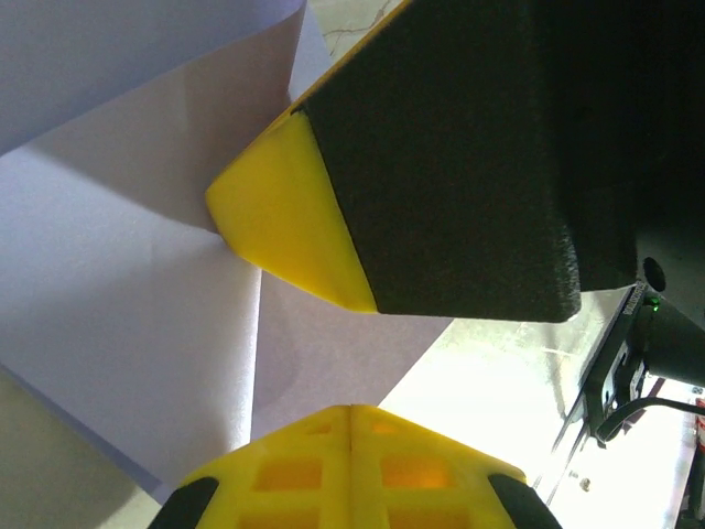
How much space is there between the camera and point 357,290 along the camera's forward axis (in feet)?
0.233

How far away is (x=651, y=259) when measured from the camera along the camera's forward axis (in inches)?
2.71

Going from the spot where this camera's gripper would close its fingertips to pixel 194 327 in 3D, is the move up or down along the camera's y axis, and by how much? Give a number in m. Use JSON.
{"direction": "up", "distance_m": 0.022}

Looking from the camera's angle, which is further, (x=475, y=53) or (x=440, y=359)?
(x=440, y=359)

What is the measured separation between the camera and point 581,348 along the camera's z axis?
0.276m

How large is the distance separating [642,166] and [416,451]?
0.180 ft

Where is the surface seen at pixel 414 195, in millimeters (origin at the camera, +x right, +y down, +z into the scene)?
(10, -10, 61)

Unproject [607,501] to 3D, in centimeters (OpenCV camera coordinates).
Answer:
(22.2, 20.1, 36.4)

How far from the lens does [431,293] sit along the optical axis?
69 millimetres

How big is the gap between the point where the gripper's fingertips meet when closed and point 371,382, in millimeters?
43

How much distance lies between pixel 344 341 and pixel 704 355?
0.992 feet

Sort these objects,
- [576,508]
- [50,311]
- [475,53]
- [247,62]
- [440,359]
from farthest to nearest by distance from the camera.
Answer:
1. [576,508]
2. [440,359]
3. [247,62]
4. [50,311]
5. [475,53]

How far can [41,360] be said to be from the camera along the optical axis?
7.3 cm

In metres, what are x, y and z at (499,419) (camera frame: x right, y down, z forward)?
(0.073, 0.073, 0.204)

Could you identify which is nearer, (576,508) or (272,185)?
(272,185)

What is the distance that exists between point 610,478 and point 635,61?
0.413 metres

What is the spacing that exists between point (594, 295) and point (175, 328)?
10.87 inches

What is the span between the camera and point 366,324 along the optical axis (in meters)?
0.130

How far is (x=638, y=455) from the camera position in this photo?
430 millimetres

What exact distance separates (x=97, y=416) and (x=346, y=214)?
2.41 inches

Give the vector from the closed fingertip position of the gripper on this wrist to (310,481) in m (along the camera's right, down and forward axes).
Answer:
(-0.007, 0.000, -0.023)

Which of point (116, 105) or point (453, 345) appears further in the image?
point (453, 345)

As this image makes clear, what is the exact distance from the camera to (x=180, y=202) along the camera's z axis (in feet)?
0.286

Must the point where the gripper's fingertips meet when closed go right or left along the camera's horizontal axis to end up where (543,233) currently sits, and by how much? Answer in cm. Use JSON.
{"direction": "right", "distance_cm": 2.7}

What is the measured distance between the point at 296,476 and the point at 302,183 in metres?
0.047

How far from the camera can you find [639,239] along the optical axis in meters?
0.067

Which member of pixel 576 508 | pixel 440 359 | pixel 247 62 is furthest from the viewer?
pixel 576 508
